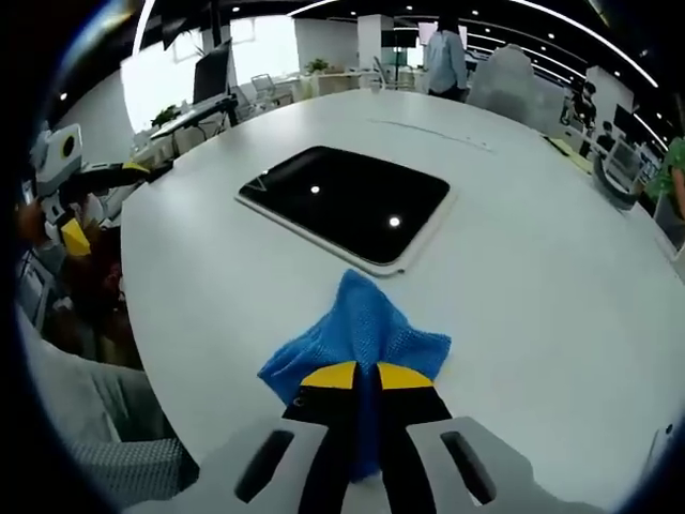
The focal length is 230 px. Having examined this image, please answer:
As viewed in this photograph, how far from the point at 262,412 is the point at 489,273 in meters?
0.201

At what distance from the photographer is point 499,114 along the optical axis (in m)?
0.714

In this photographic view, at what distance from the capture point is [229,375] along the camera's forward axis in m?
0.124

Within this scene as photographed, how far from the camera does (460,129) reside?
0.432 meters

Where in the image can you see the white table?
(557, 289)

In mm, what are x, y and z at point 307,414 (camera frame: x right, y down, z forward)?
(-17, 55, 66)

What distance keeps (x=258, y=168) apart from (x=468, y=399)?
1.267 feet

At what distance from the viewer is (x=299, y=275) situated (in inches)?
6.96

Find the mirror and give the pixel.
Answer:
(351, 201)

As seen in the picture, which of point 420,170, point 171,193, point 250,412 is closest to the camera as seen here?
point 250,412

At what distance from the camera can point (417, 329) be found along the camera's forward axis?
5.65 inches

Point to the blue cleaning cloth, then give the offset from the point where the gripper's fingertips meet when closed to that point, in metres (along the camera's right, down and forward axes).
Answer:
(359, 327), offset (-0.009, -0.018, -0.002)

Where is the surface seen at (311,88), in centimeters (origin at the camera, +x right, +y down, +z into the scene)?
(-75.3, -298.8, 300.1)

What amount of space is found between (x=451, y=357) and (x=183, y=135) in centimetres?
430.5

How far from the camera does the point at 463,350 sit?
0.130 meters

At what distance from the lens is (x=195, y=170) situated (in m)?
0.367

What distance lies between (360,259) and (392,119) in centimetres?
45.2

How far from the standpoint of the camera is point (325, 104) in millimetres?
639

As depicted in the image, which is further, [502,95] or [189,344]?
[502,95]

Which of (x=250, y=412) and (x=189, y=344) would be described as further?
(x=189, y=344)
